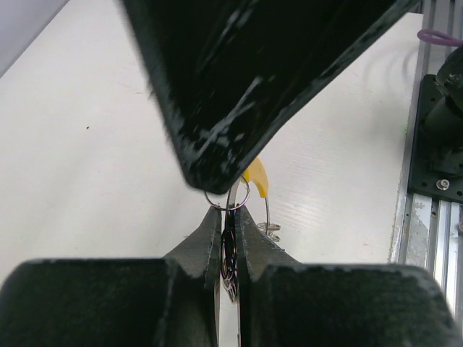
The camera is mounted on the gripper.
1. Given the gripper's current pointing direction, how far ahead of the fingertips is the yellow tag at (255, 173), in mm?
36
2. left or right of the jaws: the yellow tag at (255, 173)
right
